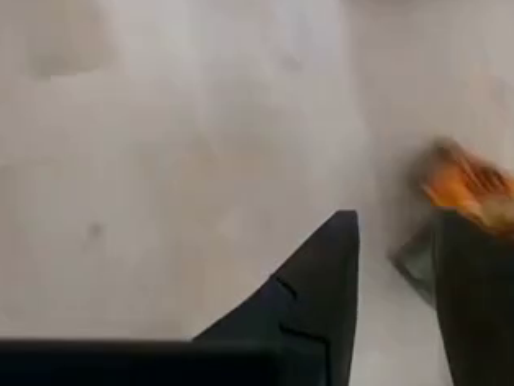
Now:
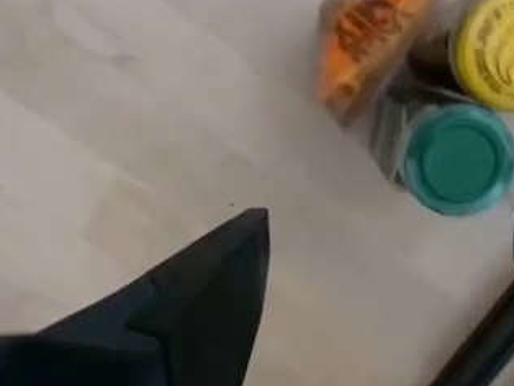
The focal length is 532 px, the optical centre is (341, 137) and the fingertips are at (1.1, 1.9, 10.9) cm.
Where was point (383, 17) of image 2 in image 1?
[499, 188]
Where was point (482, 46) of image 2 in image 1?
out of view
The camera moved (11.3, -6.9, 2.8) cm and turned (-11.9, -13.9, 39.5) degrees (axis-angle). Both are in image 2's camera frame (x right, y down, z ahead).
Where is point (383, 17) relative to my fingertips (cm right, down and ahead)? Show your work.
Match in image 1: (499, 188)
Lens distortion: small
Corrected for the turn = (499, 188) rotated by (11.9, 13.9, -39.5) degrees = (605, -90)
Parallax in x = 605 - 383 = 222 px
Pixels from centre = 605 - 341 = 264 px
Depth = (focal length · move right - pixels from centre · move ahead) / parallax = (532 · 11.3 - 264 · 2.8) / 222 = (6011.6 - 739.2) / 222 = 5272.4 / 222 = 23.7 cm
Right of the camera = (x - centre x) · depth / focal length = (383 - 341) · 23.7 / 532 = 1.9 cm
Down from the camera = (y - centre y) · depth / focal length = (17 - 137) · 23.7 / 532 = -5.3 cm
From the fingertips = (right, down, depth) - fingertips = (1.9, -5.3, 23.7) - (1.1, 1.9, 10.9) = (0.8, -7.2, 12.8) cm
Would closing now pinch that exact spot? no
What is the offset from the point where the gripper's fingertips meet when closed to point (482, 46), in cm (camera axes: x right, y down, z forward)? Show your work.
Match in image 1: out of view, so can't triangulate
Depth by eye ≈ 19.6 cm
Right of the camera = (x - centre x) · depth / focal length = (482 - 341) · 19.6 / 532 = 5.2 cm
Down from the camera = (y - centre y) · depth / focal length = (46 - 137) · 19.6 / 532 = -3.4 cm
From the fingertips = (right, down, depth) - fingertips = (5.2, -3.4, 19.6) - (1.1, 1.9, 10.9) = (4.1, -5.3, 8.7) cm
Would closing now pinch that exact spot? no
